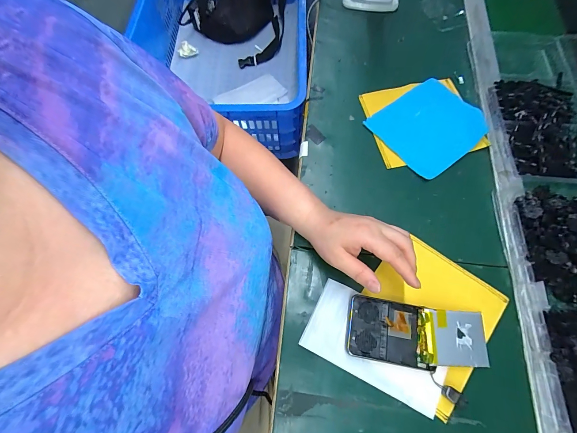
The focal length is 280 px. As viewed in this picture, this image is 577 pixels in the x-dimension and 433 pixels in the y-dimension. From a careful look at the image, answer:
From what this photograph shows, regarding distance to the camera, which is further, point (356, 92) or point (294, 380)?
point (356, 92)

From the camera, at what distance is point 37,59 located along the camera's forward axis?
165 millimetres

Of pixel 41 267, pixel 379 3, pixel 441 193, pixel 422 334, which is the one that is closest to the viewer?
pixel 41 267

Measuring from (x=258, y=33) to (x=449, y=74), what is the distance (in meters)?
0.57

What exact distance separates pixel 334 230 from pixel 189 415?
21.6 centimetres

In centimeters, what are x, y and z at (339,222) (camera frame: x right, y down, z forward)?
(6.1, 0.7, 32.8)

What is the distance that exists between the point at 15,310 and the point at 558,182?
595 millimetres

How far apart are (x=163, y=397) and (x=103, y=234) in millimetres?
121

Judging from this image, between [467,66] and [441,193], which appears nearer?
[441,193]

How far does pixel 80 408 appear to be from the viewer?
0.15 meters

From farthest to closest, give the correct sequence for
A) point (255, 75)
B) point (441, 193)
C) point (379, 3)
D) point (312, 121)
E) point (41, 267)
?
point (255, 75) > point (379, 3) > point (312, 121) > point (441, 193) > point (41, 267)

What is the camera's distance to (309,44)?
62.0 cm

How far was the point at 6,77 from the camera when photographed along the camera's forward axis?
15.5 centimetres

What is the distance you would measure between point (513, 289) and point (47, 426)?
47.5 centimetres

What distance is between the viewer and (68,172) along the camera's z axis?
16.2 cm

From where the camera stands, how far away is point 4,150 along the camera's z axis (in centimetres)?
14.1

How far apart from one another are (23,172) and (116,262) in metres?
0.07

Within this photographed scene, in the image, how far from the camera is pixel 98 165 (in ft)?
0.56

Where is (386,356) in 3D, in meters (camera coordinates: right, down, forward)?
(0.118, 0.170, 0.336)

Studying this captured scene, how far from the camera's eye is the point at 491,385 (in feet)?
1.07

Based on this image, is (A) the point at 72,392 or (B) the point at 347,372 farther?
(B) the point at 347,372

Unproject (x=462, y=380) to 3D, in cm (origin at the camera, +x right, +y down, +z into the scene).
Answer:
(20.1, 18.9, 32.0)

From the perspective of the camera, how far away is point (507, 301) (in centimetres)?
35.7
